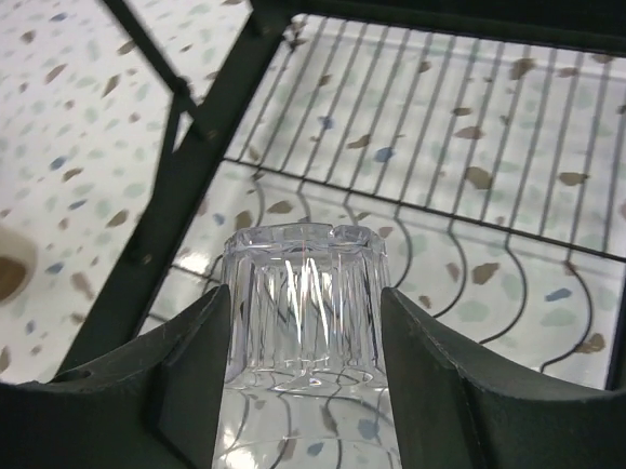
Seen from the camera, point [183, 204] lies at a depth of 0.289 metres.
The camera is separated from point [442, 299] by 0.280 metres.
Looking through the camera, point [616, 105] is about 0.306 metres away.
Of point [111, 358] and point [553, 53], the camera is closer to point [111, 358].
From point [471, 225] to point [269, 257] it is 0.194 metres.
